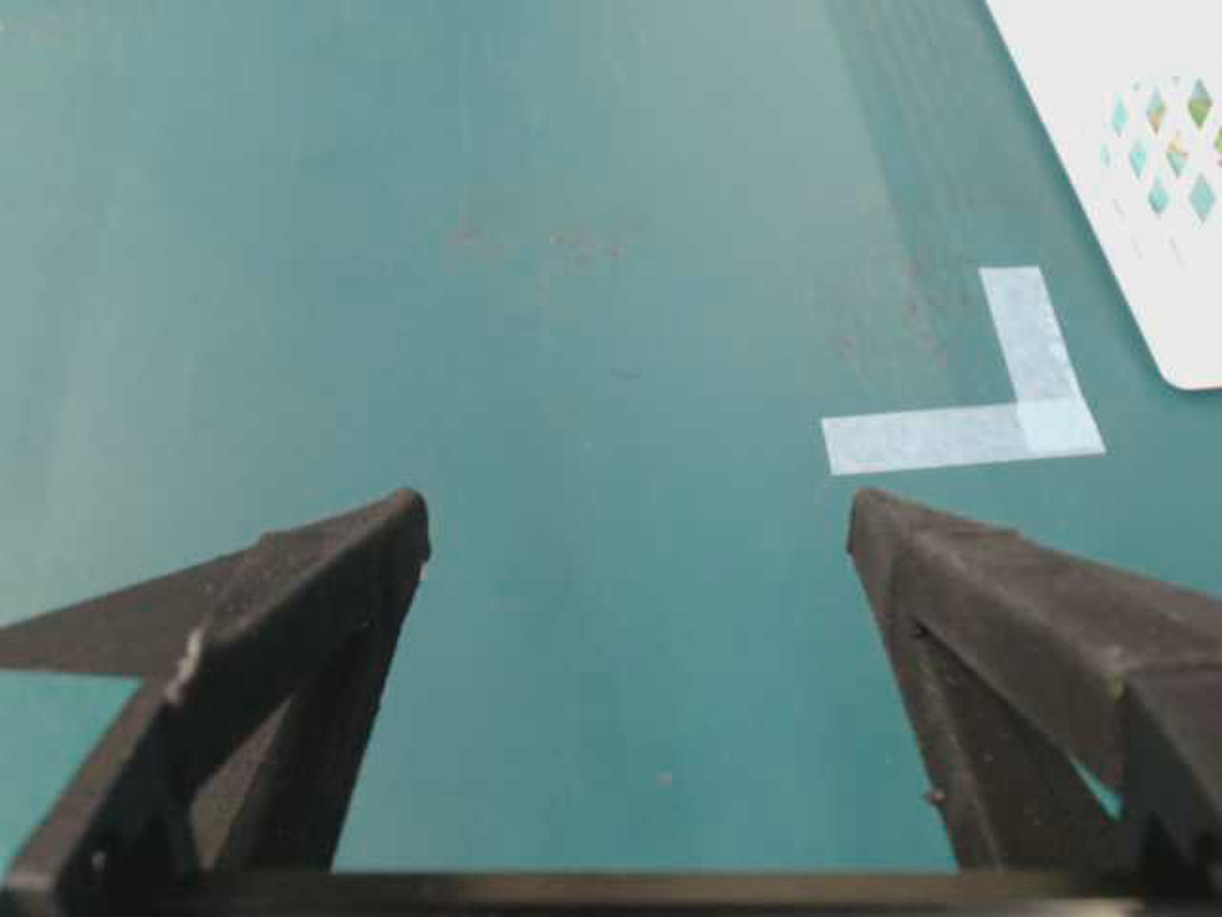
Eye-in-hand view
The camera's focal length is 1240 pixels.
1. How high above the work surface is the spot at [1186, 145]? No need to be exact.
57 mm
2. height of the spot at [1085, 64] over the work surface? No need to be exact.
35 mm
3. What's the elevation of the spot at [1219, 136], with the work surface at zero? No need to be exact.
68 mm
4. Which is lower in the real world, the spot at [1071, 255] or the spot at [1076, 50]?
the spot at [1071, 255]
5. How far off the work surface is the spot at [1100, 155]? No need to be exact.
21 mm
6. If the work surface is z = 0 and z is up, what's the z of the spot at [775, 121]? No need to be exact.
0 mm
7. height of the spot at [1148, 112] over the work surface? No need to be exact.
48 mm
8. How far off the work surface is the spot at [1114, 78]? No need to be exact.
43 mm
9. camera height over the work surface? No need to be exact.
263 mm
